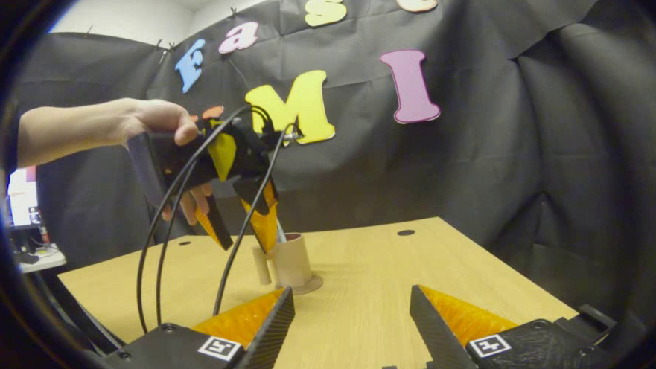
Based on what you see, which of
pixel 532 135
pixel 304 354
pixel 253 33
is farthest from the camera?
pixel 253 33

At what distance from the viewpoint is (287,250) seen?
40.3 centimetres

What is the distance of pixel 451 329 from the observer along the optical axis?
0.082m

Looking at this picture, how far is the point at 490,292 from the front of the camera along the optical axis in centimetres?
24.7

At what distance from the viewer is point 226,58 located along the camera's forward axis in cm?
99.8

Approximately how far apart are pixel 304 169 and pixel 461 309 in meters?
0.784

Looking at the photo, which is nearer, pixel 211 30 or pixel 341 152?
pixel 341 152

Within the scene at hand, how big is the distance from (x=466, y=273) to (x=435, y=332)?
1.010 feet

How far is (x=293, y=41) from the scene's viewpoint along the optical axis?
2.923 feet

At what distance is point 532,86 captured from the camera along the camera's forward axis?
0.521 m

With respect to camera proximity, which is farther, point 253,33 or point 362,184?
point 253,33

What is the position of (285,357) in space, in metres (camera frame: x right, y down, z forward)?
(-0.055, 0.221, 0.202)

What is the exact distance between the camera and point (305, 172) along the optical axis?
85.3 centimetres

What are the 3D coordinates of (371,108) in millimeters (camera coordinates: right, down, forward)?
(143, -287, 761)

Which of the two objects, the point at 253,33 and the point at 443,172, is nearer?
the point at 443,172

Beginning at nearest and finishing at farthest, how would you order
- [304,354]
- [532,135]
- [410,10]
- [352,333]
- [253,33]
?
[304,354] < [352,333] < [532,135] < [410,10] < [253,33]

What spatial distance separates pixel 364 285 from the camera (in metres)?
0.376

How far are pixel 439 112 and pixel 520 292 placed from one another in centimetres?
65.1

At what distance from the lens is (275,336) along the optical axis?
0.336 feet

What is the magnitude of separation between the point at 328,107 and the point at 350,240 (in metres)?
0.518

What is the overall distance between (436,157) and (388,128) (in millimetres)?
192

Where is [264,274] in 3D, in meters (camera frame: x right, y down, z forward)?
(-0.115, 0.178, 0.390)

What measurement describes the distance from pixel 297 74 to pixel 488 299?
989 millimetres
